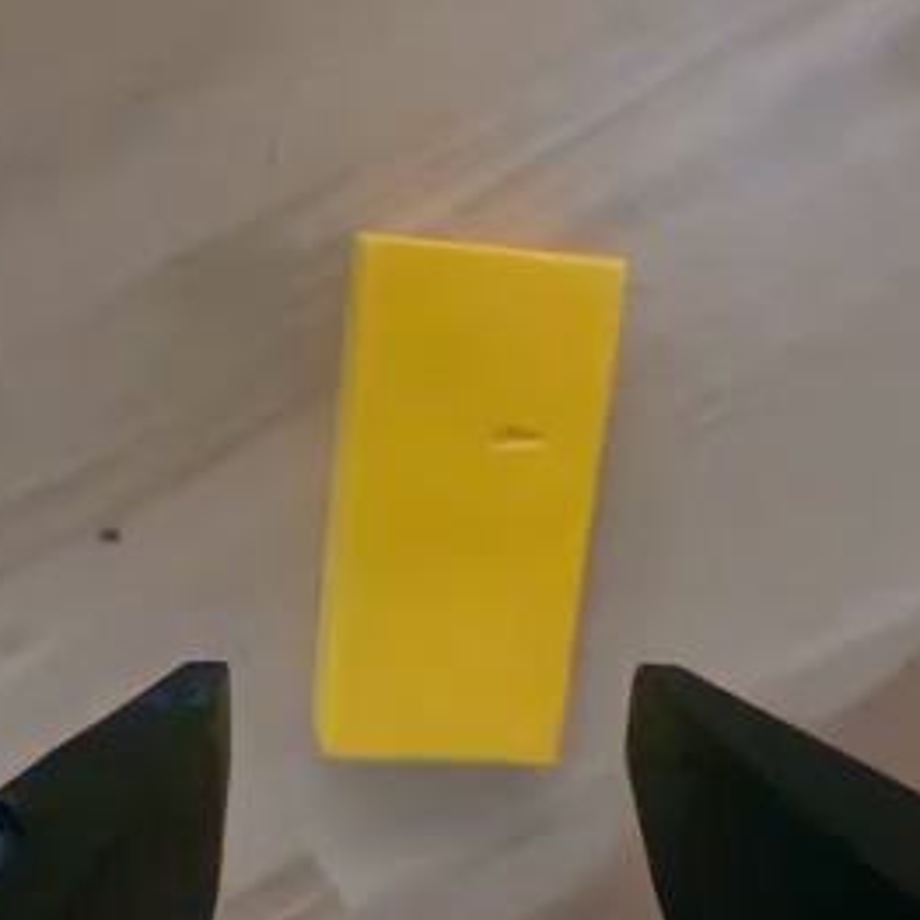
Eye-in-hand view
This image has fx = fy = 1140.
The overall length of the yellow bar block works out to 6 centimetres.
The yellow bar block sits 13 centimetres from the camera.
The span of the yellow bar block from edge to edge is 3 centimetres.
